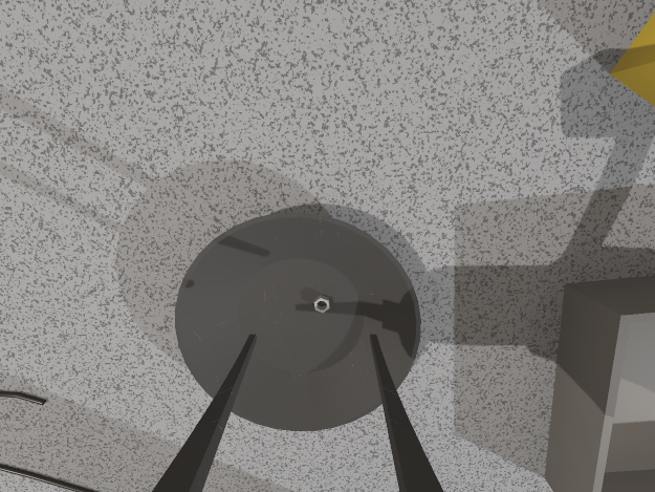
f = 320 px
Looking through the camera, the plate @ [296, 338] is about 22.7 centimeters away.
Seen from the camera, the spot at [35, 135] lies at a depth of 19.4 centimeters.
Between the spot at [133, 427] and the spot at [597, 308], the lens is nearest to the spot at [597, 308].
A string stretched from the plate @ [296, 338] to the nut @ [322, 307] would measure 3.1 centimeters.
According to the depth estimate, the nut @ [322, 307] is 21.8 centimeters from the camera.
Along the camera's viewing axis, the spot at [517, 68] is 18.2 centimeters out.
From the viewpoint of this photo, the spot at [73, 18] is 17.7 centimeters away.
